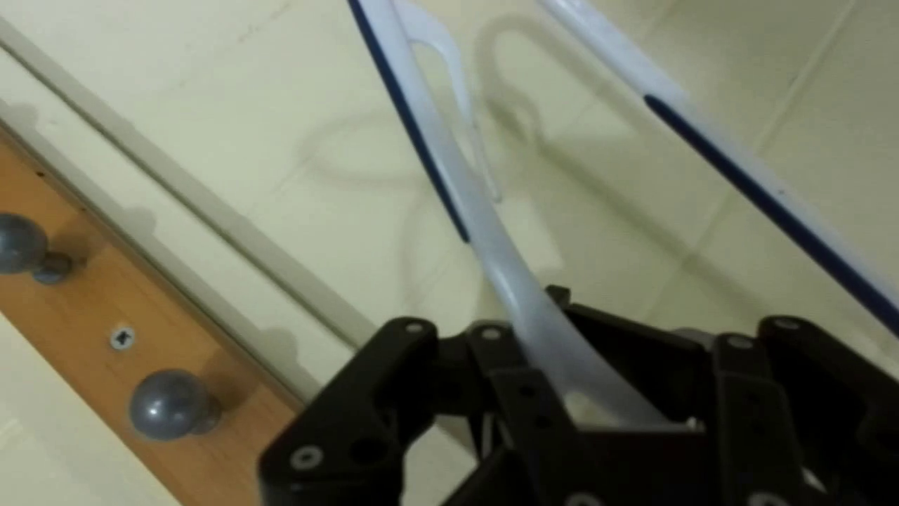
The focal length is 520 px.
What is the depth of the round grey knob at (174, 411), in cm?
14.5
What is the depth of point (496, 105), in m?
0.27
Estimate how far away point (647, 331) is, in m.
0.13
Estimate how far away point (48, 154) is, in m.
0.22
